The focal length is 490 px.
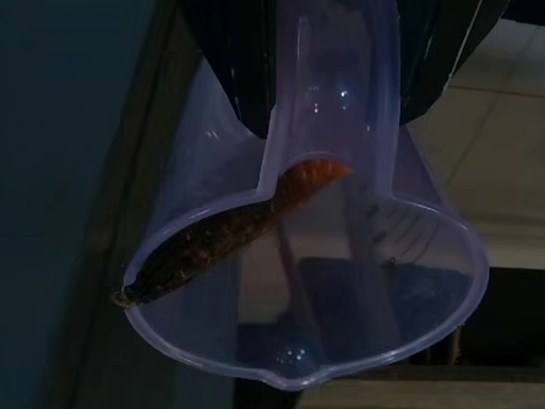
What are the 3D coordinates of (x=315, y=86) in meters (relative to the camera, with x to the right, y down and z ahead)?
(0.008, -0.021, 0.086)

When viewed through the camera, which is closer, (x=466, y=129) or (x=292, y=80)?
(x=292, y=80)

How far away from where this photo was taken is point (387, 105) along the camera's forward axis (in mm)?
85

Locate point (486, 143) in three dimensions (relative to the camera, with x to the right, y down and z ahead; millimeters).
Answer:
(404, -114, 884)

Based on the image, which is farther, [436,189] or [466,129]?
[466,129]

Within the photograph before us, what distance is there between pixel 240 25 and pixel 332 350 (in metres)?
0.103

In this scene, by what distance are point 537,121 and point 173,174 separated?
90.4 cm

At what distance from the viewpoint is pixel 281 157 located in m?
0.087

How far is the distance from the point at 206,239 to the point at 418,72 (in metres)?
0.055

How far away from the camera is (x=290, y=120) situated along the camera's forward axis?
8.6cm

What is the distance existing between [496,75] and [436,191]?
0.797 m

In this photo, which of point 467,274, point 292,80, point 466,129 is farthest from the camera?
point 466,129

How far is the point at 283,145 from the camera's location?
0.087 m

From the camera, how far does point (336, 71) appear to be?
8.6 centimetres

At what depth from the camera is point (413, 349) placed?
0.129 metres

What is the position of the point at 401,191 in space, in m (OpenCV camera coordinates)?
(0.025, -0.002, 0.093)

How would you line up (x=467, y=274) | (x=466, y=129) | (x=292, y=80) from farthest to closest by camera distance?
(x=466, y=129)
(x=467, y=274)
(x=292, y=80)

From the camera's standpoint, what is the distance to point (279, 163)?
88 millimetres

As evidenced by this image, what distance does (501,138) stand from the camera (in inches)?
34.50

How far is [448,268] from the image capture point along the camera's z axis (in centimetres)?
12.4

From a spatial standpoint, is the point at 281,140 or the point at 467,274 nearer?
the point at 281,140

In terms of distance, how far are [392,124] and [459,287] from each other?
5.9cm
